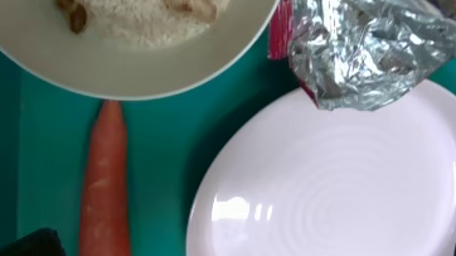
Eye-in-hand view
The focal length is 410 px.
- Would the gripper still be short of the teal tray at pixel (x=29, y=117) after advancing 5.1 centimetres in the direction it points?
A) No
B) Yes
- B
- Find the left/right offset of the teal tray relative to the tips of the gripper.
A) 10.9 centimetres to the right
B) 10.9 centimetres to the left
- B
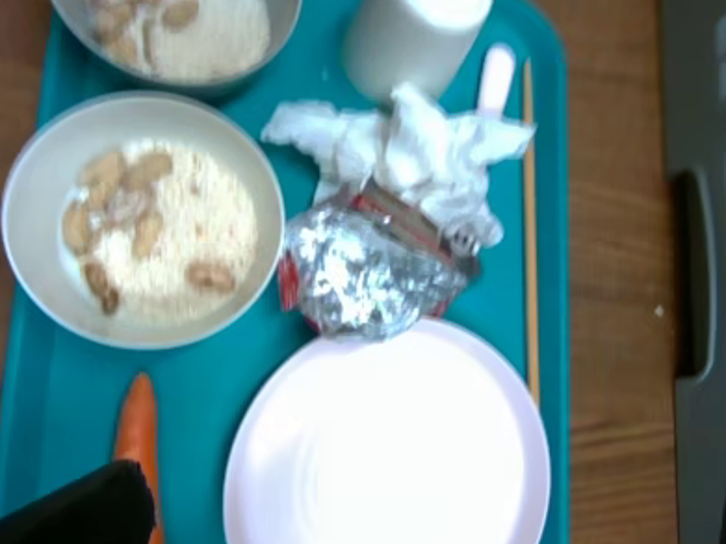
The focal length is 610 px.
- Would the gripper still be short of the teal tray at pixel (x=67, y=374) after advancing 30 centimetres in the direction it points?
A) Yes
B) No
- B
- Find the left/right offset of the small white bowl at pixel (x=116, y=119) relative to the tips of the gripper.
A) 15.5 centimetres to the left
B) 15.5 centimetres to the right
- A
